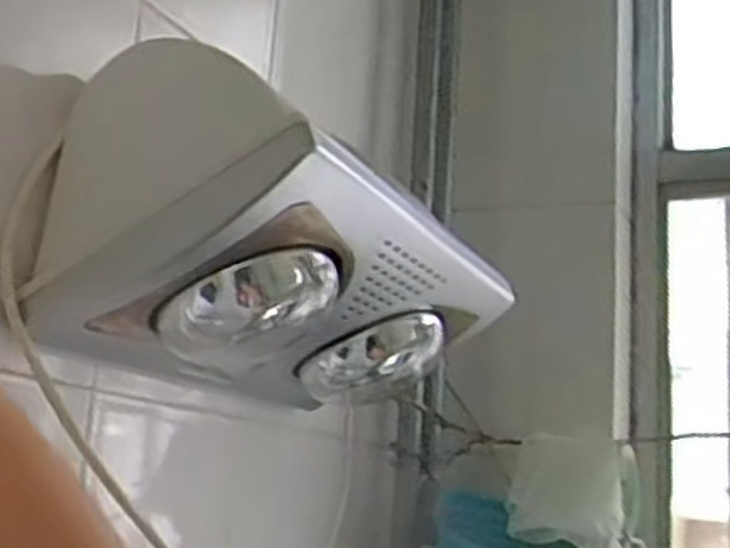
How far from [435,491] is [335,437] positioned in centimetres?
16.7

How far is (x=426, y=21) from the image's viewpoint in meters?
1.222

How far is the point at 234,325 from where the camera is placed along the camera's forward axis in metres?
0.669

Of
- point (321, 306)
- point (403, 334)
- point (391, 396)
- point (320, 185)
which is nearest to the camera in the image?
point (320, 185)

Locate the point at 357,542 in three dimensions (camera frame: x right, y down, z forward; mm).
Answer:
(-9, 297, 1113)

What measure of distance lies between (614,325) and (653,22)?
0.443 meters

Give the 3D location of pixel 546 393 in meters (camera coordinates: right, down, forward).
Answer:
(0.234, 0.153, 1.306)

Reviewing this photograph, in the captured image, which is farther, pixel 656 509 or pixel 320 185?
pixel 656 509

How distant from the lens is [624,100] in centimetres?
137.5

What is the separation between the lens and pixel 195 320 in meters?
0.673

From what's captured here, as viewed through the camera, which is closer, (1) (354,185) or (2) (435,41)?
(1) (354,185)

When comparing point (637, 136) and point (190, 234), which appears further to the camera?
point (637, 136)

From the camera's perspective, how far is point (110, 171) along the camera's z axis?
634 millimetres

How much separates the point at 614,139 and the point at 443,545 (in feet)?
1.801

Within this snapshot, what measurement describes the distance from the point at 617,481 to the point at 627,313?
31.0 cm

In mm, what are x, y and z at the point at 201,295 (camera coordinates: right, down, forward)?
(-111, 14, 678)

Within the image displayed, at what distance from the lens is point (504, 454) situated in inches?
44.29

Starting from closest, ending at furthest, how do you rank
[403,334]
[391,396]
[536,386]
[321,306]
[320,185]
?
[320,185]
[321,306]
[403,334]
[391,396]
[536,386]

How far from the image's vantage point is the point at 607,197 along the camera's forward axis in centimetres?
123.5

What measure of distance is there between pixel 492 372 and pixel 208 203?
882 mm

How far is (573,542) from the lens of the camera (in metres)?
1.015

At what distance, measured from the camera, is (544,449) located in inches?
42.98

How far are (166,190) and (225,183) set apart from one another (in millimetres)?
48
